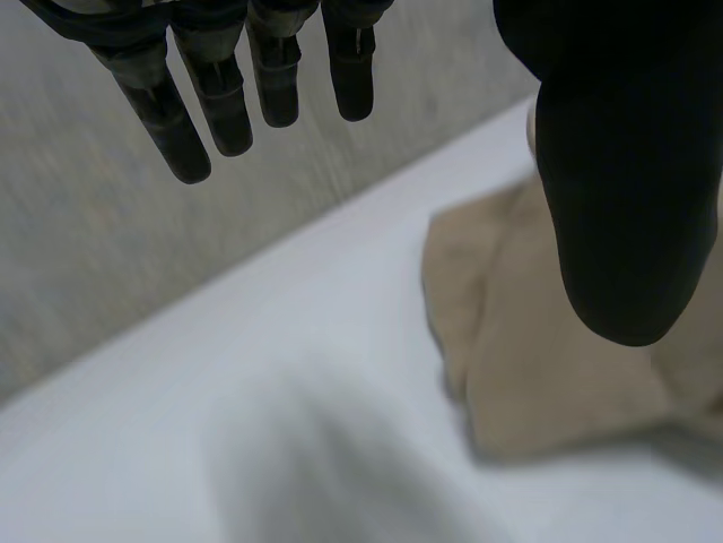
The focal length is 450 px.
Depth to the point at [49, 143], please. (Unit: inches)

Around 19.9 in

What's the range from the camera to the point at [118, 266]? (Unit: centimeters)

Around 57.0 cm

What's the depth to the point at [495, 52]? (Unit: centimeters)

Around 78.3 cm

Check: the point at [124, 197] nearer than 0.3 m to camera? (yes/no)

No

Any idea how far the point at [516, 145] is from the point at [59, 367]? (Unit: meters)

Around 0.678 m

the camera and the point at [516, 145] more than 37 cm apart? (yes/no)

Yes

